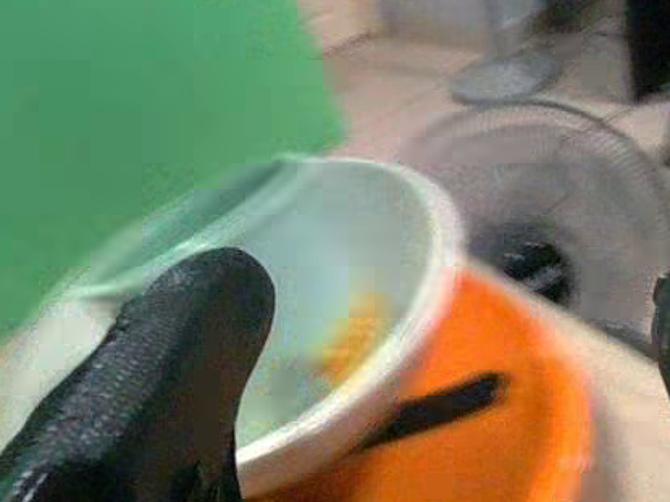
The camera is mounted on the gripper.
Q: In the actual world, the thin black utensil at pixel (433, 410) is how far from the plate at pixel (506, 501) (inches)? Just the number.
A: 1.9
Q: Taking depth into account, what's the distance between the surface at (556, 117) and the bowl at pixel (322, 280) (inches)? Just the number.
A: 26.3
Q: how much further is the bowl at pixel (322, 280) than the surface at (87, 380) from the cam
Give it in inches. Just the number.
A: 6.1
